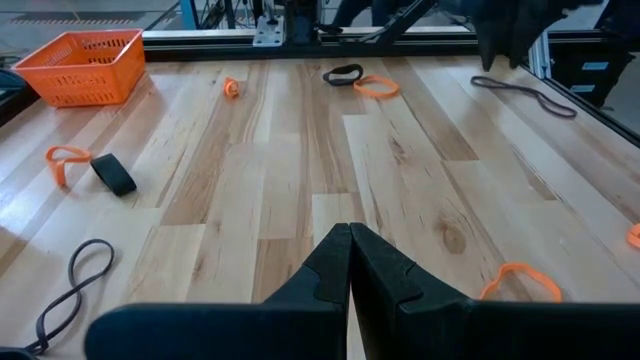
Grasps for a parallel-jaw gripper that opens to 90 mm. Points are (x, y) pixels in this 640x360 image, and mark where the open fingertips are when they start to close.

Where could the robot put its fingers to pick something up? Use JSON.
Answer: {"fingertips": [[92, 190], [138, 169]]}

